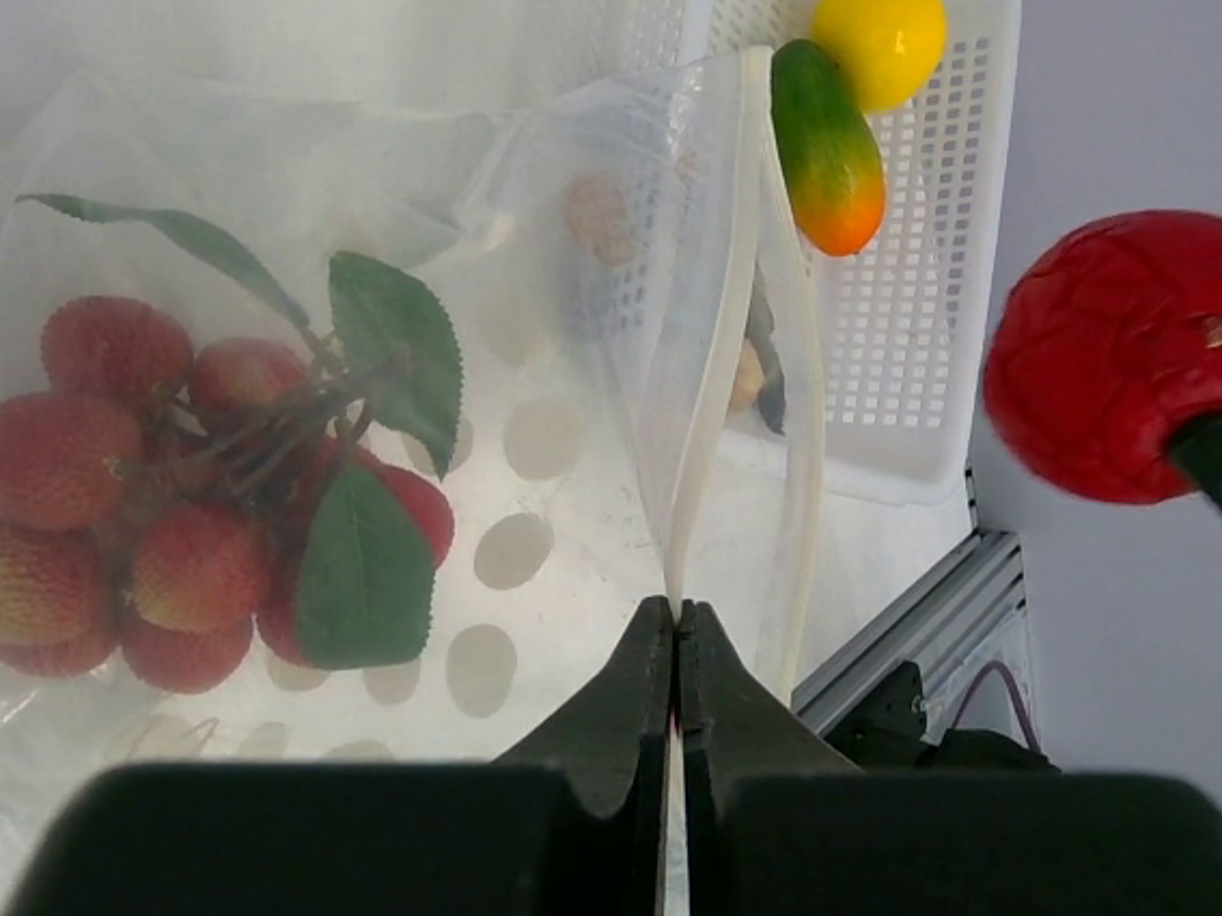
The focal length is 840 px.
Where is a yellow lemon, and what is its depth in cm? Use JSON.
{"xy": [880, 33], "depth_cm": 47.5}
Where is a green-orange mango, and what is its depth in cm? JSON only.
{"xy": [828, 147], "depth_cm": 47.0}
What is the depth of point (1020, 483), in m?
0.785
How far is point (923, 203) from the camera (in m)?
0.536
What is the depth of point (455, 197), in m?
0.375
